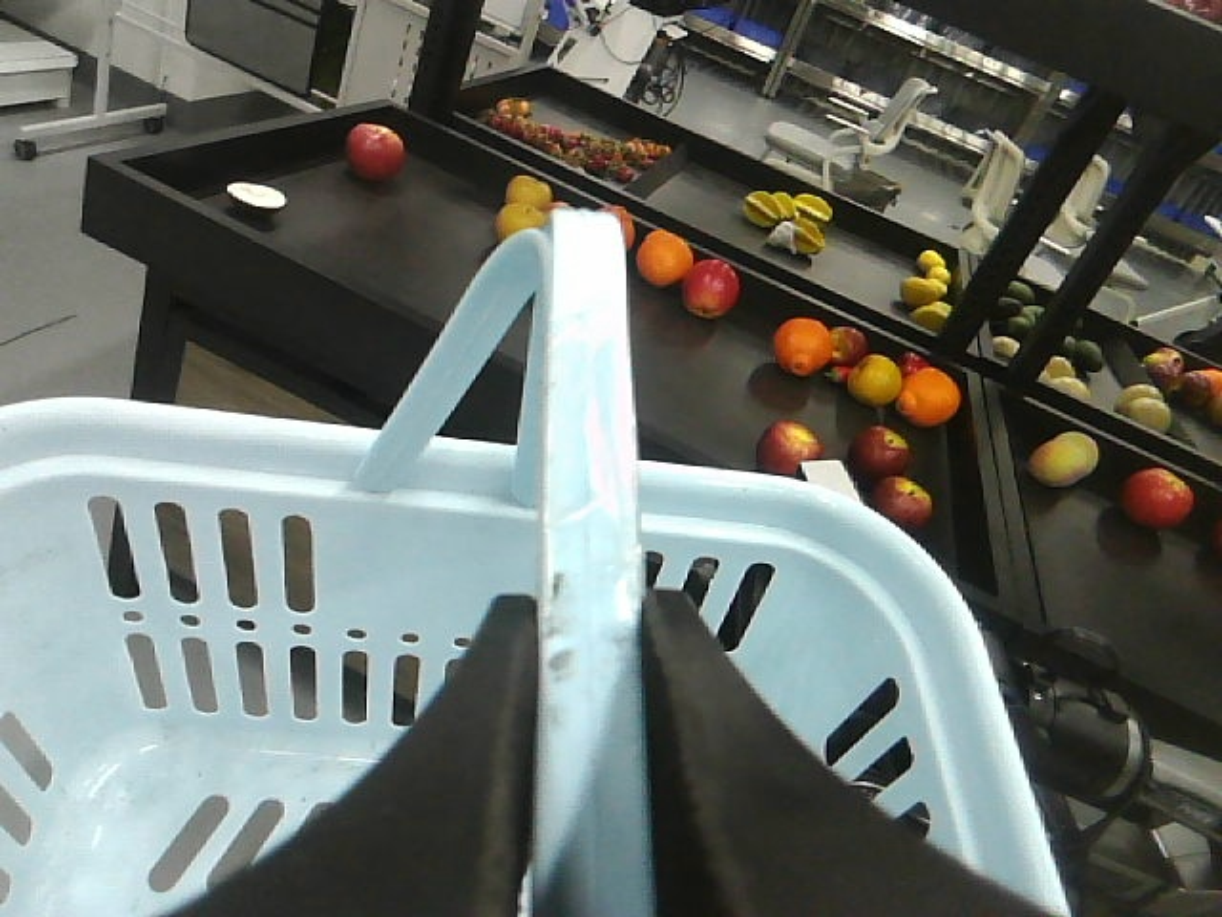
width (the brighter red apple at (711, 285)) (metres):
0.09
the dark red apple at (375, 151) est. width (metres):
0.09
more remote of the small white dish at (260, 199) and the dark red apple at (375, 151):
dark red apple
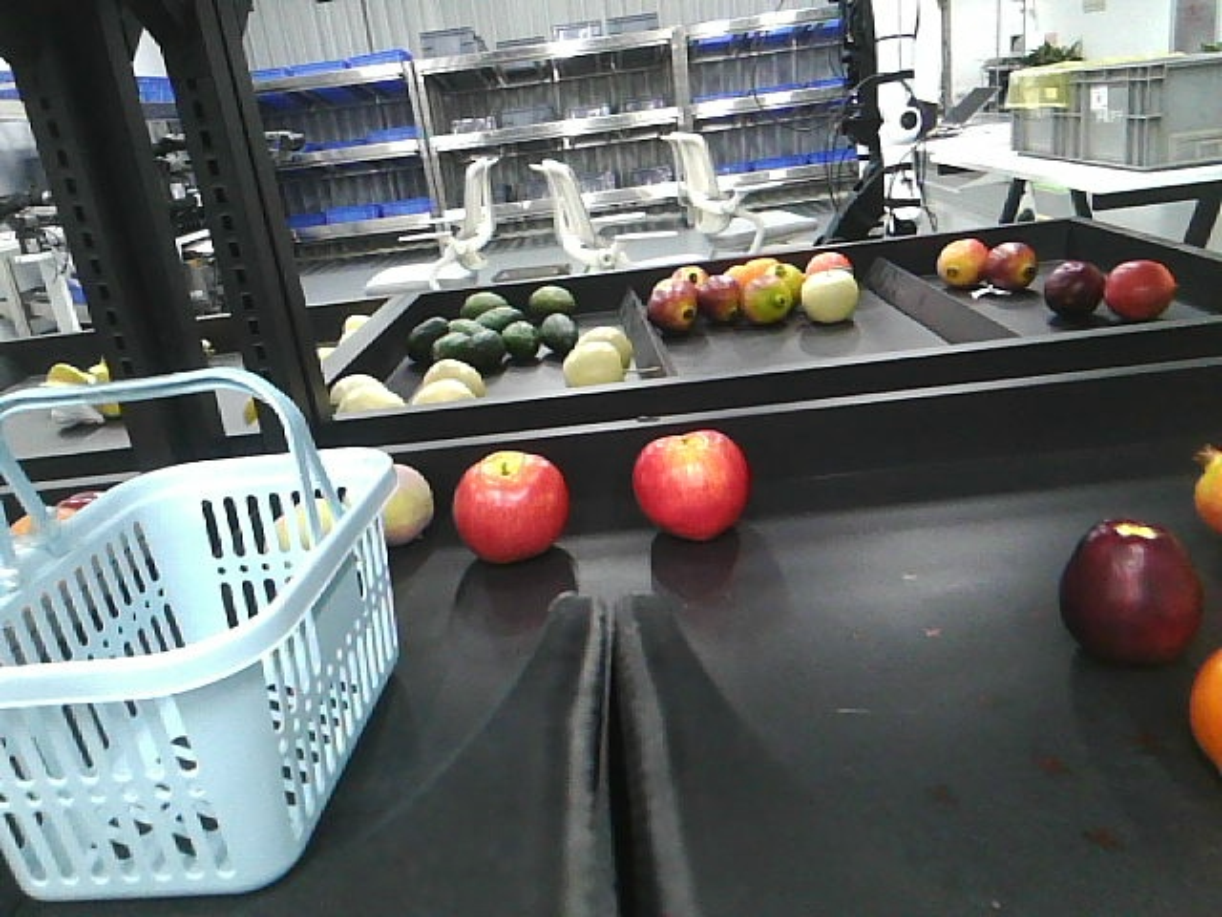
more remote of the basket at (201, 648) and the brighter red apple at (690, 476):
brighter red apple
